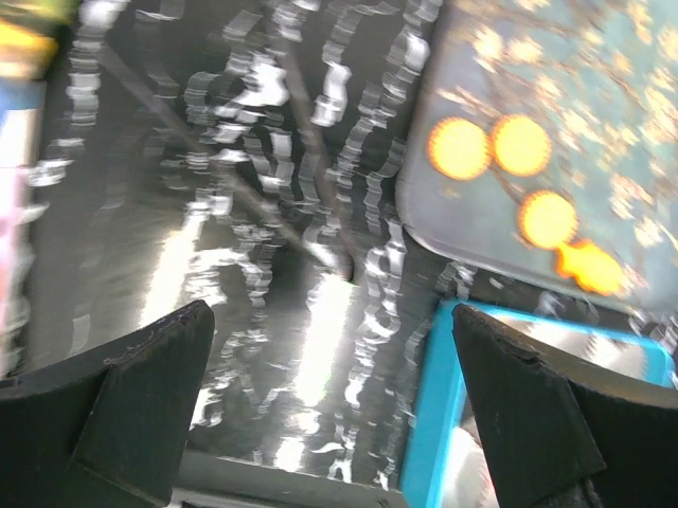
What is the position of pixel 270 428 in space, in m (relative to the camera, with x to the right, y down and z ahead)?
(-0.056, 0.136, 0.329)

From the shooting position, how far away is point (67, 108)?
29.5 cm

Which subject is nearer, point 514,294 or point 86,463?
point 86,463

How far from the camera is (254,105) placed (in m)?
0.32

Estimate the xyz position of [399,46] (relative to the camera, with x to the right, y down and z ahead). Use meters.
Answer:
(0.049, -0.176, 0.340)

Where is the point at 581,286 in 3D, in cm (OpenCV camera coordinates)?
(21.5, 2.5, 36.7)

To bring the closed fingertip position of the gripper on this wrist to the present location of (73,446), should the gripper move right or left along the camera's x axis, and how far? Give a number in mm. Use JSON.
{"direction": "left", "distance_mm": 44}

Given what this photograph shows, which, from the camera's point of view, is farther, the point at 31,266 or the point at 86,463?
the point at 31,266

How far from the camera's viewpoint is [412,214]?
0.34 m

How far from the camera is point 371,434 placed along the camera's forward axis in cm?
34.5

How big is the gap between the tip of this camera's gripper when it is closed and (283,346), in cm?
19.2

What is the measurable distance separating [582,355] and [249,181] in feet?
1.03

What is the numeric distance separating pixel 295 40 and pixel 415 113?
0.11 m

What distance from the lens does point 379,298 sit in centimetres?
34.3

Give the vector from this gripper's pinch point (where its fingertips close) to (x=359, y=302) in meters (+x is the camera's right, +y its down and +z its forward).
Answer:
(0.018, 0.017, 0.191)

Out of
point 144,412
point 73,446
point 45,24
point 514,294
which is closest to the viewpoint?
point 73,446

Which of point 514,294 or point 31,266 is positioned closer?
point 31,266

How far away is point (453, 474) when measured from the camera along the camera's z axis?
0.34m

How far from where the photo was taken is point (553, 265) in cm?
36.8

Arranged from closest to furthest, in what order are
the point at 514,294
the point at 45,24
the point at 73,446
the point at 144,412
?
the point at 73,446, the point at 144,412, the point at 45,24, the point at 514,294

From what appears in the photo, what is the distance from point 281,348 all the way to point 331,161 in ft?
0.51

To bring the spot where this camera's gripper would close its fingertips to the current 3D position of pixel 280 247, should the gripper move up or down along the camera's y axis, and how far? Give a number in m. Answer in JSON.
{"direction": "up", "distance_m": 0.028}

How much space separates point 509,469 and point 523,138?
0.31m

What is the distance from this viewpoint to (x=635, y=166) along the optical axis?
0.38 meters

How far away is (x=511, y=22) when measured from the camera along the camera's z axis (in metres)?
0.35

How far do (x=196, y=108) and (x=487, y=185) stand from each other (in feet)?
0.80

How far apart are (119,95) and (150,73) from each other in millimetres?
28
